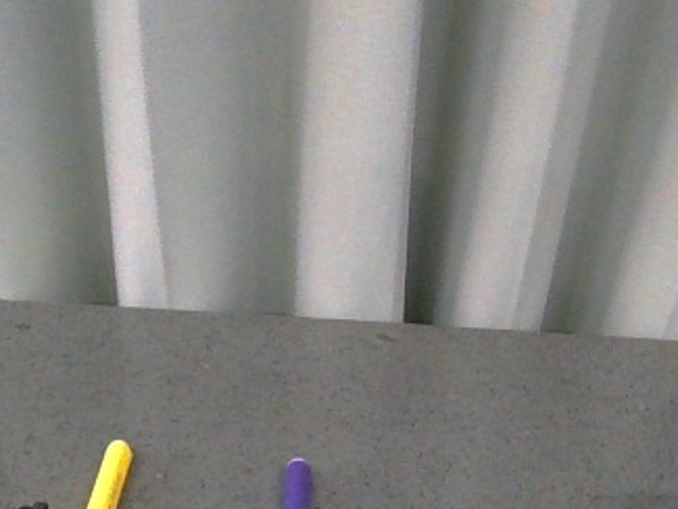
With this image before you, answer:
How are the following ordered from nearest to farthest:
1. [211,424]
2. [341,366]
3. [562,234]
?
1. [211,424]
2. [341,366]
3. [562,234]

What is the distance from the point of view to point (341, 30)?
58.3 cm

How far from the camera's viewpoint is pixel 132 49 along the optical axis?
576 mm

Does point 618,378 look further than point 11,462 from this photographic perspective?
Yes

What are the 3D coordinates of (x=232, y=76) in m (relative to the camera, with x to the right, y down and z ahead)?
(-0.076, -0.125, 0.609)

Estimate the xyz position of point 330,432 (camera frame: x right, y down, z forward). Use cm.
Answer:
(-0.5, 11.6, 53.4)

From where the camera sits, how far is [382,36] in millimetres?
579

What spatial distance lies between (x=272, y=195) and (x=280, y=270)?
0.07 metres

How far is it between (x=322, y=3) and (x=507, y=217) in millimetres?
206

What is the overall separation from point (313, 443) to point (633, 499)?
19.7 centimetres

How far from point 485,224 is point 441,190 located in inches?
1.81

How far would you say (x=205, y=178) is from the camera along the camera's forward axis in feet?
2.07

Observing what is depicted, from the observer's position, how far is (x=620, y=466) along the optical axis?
0.52m

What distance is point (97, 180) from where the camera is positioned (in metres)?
0.67

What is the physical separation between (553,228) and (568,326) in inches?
4.77

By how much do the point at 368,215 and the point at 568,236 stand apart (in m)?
0.17

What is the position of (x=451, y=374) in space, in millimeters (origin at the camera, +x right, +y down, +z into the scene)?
(83, 89, 614)

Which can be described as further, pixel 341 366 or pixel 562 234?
pixel 562 234

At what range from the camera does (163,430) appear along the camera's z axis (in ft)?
1.72

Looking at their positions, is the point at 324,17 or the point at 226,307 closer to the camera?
the point at 324,17

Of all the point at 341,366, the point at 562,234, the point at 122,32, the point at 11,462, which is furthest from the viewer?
the point at 562,234

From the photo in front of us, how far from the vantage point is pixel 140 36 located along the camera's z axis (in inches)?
22.33

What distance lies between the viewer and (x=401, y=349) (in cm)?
64.7
